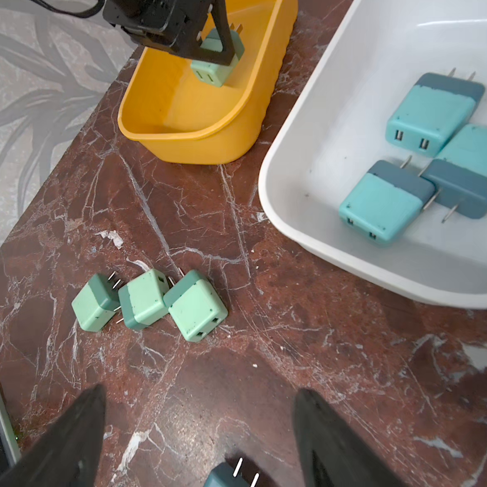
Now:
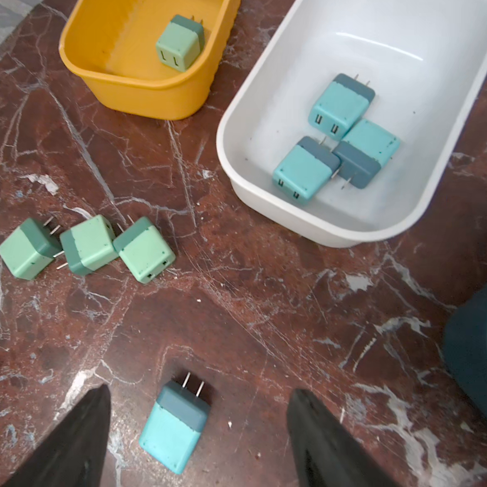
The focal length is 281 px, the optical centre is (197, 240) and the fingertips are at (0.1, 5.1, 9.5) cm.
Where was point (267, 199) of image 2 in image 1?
[317, 248]
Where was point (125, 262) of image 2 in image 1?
[174, 319]
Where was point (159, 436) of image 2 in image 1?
out of view
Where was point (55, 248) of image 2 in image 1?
[115, 302]
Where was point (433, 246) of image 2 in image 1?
out of view
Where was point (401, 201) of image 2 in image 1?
out of view
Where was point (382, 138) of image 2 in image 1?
out of view
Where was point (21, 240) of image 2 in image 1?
[88, 294]
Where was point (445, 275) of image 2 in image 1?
out of view
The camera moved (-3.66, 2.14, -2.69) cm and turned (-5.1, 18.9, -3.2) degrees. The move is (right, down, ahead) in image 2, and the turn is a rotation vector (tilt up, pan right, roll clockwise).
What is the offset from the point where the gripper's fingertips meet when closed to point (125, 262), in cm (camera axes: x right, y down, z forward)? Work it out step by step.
In image 1: (174, 319)
Lens distortion: small
Corrected for the turn = (174, 319) rotated by (5.1, -18.9, 3.2) degrees = (72, 294)
Shift in x = 72 − 125 = -53 px
Pixels from centre = 72 − 197 = -125 px
Depth = (focal length × move right − pixels from centre × move ahead) / shift = (281 × (-3.66) − (-125) × (-2.69)) / (-53) = (-1028.46 − 336.25) / (-53) = -1364.71 / (-53) = 25.7 cm
Right of the camera ≈ -6.6 cm
Down from the camera ≈ 1.8 cm
From the fingertips = (right, down, depth) − fingertips = (-6.6, 1.8, 25.7) − (0.1, 5.1, 9.5) = (-6.7, -3.3, 16.2) cm
Would closing now pinch that exact spot? no
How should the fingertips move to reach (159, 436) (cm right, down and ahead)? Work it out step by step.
In image 1: out of view, so can't triangulate
Depth by eye ≈ 21.5 cm
Right of the camera ≈ -2.9 cm
Down from the camera ≈ 14.0 cm
From the fingertips = (right, down, depth) − fingertips = (-2.9, 14.0, 21.5) − (0.1, 5.1, 9.5) = (-3.0, 8.9, 12.0) cm
Would closing now pinch that exact spot? no
